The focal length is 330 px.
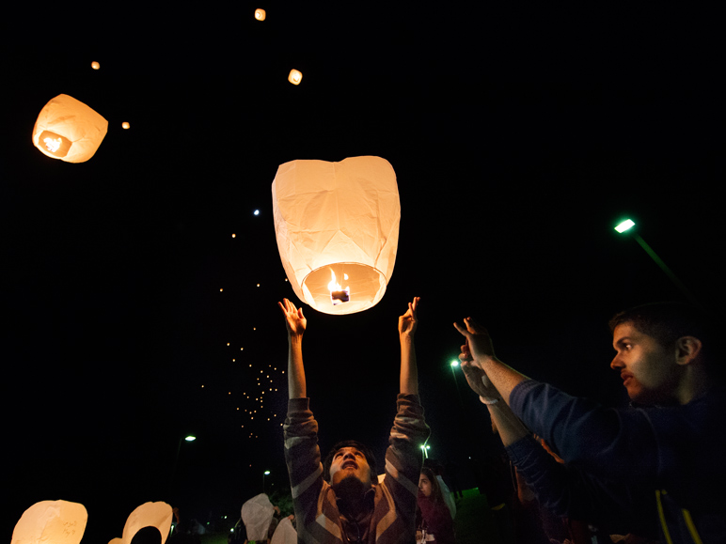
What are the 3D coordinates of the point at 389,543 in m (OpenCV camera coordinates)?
(0.16, 1.71, 2.11)

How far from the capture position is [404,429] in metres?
2.36

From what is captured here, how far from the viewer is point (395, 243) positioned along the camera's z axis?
93.4 inches

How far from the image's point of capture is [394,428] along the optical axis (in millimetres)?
2451

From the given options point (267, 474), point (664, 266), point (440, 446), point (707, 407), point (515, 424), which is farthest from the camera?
point (267, 474)

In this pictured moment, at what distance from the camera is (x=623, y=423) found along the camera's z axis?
4.64 ft

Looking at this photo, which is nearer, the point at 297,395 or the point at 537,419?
the point at 537,419

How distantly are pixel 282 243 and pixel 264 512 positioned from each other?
7.38 m

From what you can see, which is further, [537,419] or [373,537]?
[373,537]

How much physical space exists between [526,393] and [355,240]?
124 cm

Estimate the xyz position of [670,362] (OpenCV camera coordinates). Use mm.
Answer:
(1426, 419, 1623)

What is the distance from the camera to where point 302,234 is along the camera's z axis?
2.14 metres

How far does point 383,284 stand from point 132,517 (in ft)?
29.2

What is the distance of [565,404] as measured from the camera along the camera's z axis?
144 cm

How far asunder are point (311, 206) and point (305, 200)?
2.2 inches

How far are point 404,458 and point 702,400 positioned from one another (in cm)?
159

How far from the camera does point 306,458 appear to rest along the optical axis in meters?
2.25

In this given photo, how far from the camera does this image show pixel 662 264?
4488 millimetres

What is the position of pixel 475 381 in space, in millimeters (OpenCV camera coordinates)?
(748, 736, 2278)

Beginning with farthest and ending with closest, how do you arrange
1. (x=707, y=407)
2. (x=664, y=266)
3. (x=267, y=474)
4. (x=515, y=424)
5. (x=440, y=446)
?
1. (x=267, y=474)
2. (x=440, y=446)
3. (x=664, y=266)
4. (x=515, y=424)
5. (x=707, y=407)

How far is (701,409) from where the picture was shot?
1.39 meters

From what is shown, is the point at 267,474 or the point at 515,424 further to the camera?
the point at 267,474

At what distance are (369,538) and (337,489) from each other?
1.34ft
